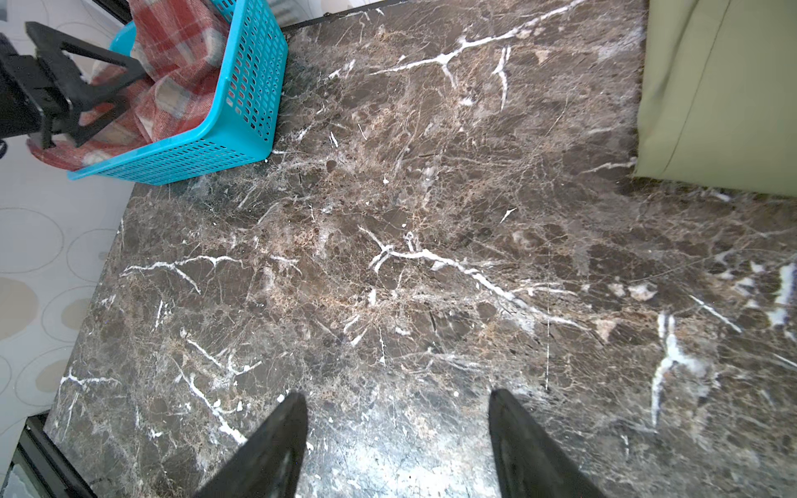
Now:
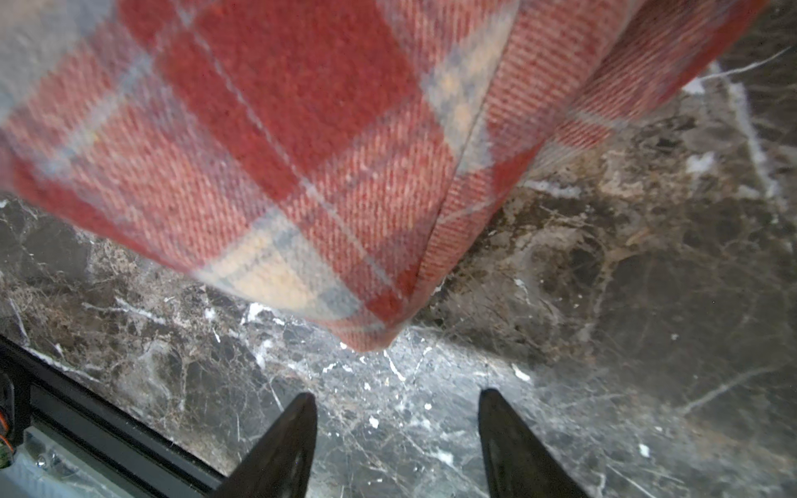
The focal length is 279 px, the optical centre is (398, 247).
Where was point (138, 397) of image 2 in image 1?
out of view
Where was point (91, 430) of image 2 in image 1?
out of view
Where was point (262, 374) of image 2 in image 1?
out of view
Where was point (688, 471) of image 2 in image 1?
out of view
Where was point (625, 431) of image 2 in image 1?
out of view
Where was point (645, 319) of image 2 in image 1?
out of view
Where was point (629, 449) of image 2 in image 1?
out of view
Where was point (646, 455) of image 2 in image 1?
out of view
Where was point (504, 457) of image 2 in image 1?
on the gripper
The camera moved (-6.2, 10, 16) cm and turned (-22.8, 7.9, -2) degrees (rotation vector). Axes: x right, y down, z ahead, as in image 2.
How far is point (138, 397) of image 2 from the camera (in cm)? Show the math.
Same point in image 1: out of view, so can't triangulate
Depth by eye ≈ 20.5 cm
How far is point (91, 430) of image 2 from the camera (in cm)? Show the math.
Same point in image 1: out of view, so can't triangulate
Depth by eye ≈ 22.2 cm
